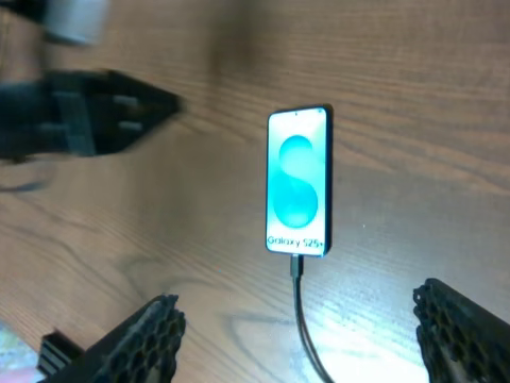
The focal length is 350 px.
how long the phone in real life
The physical length of the phone comes to roughly 6.2 inches.

